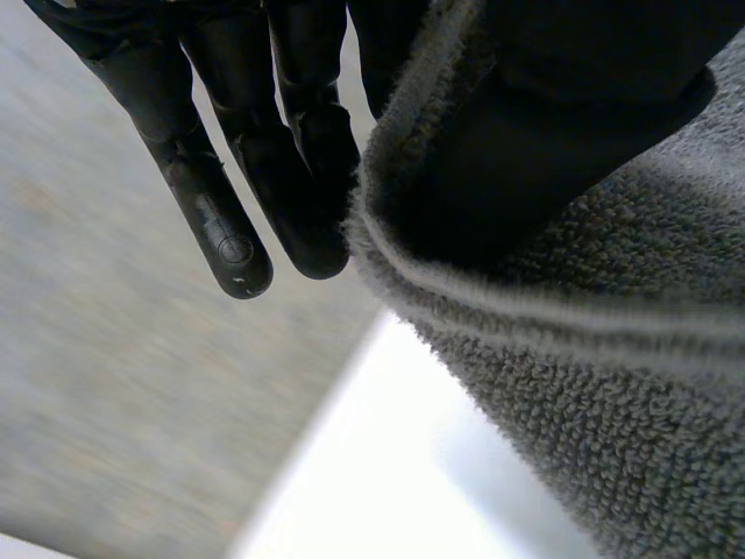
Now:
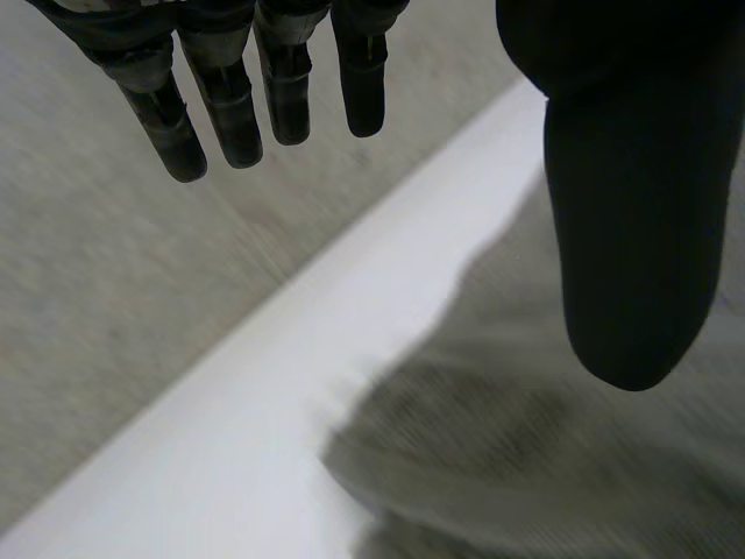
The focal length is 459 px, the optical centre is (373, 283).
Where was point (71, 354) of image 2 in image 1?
[270, 347]
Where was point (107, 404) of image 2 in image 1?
[311, 385]
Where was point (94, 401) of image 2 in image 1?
[300, 385]
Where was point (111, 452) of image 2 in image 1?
[332, 427]
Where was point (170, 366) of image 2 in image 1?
[355, 338]
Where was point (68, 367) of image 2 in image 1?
[270, 359]
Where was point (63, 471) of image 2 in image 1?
[291, 451]
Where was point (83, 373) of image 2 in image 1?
[284, 362]
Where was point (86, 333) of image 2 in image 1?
[277, 325]
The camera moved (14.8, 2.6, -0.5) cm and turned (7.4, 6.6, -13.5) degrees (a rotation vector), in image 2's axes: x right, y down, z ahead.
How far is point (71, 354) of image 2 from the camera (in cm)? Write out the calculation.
Match in image 1: (270, 347)
Lens distortion: small
Corrected for the turn = (270, 347) rotated by (-7.4, -6.6, 13.5) degrees = (190, 378)
Shift in x = 190 − 71 = 119 px
Pixels from centre = 190 − 373 = -183 px
Depth = (focal length × move right − pixels from centre × move ahead) ÷ shift = (459 × 14.8 − (-183) × (-0.5)) ÷ 119 = (6793.2 − 91.5) ÷ 119 = 6701.7 ÷ 119 = 56.3 cm
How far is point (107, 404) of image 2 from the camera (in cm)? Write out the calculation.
Match in image 1: (311, 385)
Lens distortion: small
Corrected for the turn = (311, 385) rotated by (-7.4, -6.6, 13.5) degrees = (222, 427)
Shift in x = 222 − 107 = 115 px
Pixels from centre = 222 − 373 = -151 px
Depth = (focal length × move right − pixels from centre × move ahead) ÷ shift = (459 × 14.8 − (-151) × (-0.5)) ÷ 115 = (6793.2 − 75.5) ÷ 115 = 6717.7 ÷ 115 = 58.4 cm
